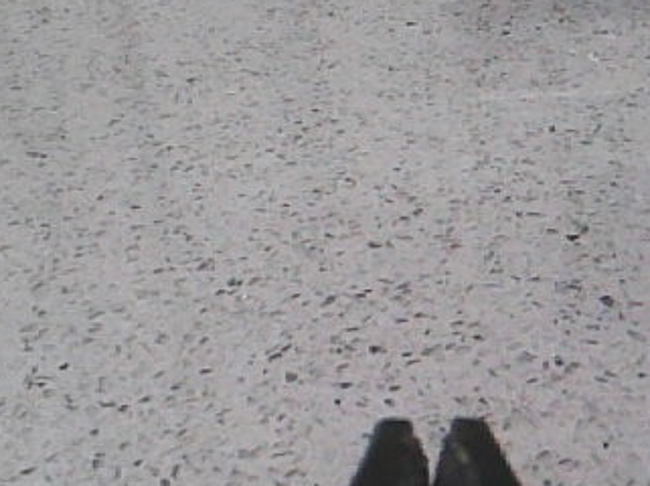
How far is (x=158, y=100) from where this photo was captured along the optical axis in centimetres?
29.4

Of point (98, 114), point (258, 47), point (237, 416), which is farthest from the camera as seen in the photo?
point (258, 47)

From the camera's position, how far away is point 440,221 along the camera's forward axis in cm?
22.9

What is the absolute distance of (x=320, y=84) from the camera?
0.292 m

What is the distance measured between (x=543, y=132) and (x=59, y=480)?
5.68 inches

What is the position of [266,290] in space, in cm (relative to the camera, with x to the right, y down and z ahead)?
(-1.2, 1.0, 21.7)

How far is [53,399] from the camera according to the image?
0.652ft

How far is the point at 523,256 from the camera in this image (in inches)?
8.46

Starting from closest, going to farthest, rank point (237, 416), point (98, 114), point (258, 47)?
1. point (237, 416)
2. point (98, 114)
3. point (258, 47)

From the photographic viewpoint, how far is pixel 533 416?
0.178 m

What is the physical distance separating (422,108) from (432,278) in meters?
0.076

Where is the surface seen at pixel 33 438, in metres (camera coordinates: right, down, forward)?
(-0.053, 0.035, 0.191)

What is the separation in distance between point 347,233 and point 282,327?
33 millimetres

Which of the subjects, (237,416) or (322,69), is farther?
(322,69)

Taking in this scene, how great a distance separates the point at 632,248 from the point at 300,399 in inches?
3.15

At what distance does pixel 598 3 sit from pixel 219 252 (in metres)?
0.161

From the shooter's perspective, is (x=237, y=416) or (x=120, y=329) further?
(x=120, y=329)

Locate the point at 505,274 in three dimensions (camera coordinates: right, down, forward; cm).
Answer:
(3.8, 0.7, 21.1)

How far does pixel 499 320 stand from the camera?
0.655 feet

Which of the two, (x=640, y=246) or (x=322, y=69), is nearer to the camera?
(x=640, y=246)

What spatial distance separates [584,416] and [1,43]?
0.792 feet

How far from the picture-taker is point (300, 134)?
0.885 feet

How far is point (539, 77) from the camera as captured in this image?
0.280 metres
